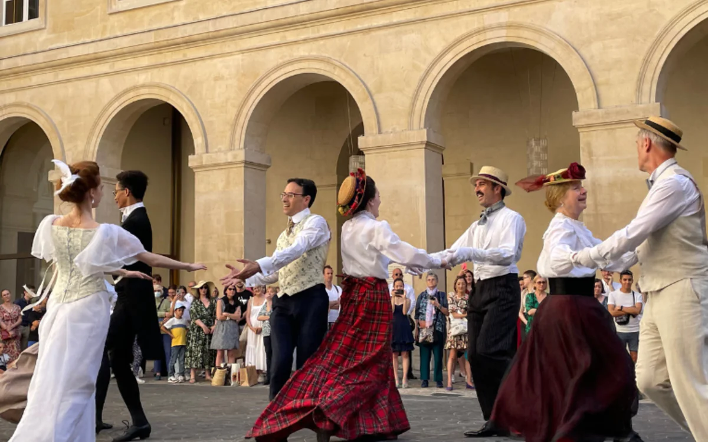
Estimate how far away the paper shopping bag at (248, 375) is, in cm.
1270.3
